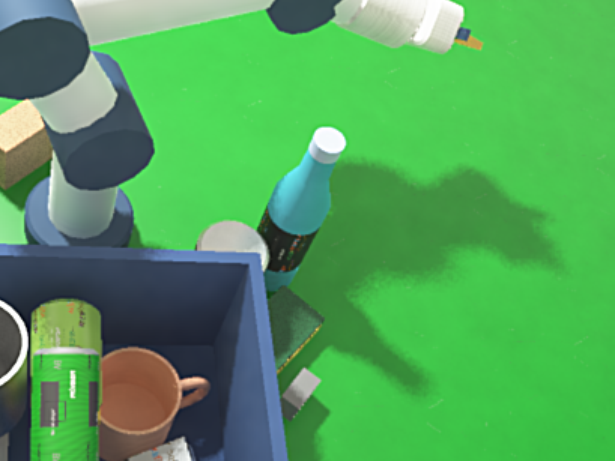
From the viewpoint of this photo, the surface at (284, 281) is 102.9 centimeters away.
From the viewpoint of this photo, the surface at (35, 27) is 67.0 centimeters away.
From the viewpoint of this photo, the block near (298, 394) is 93.8 centimeters away.
From the viewpoint of this photo, the surface at (573, 362) is 110.3 centimeters away.
From the viewpoint of this photo, the surface at (155, 107) is 114.1 centimeters away.
From the viewpoint of this photo, the surface at (14, 235) is 98.5 centimeters away.
Between the surface at (489, 134) and the surface at (45, 329), the nearer to the camera turns out to be the surface at (45, 329).
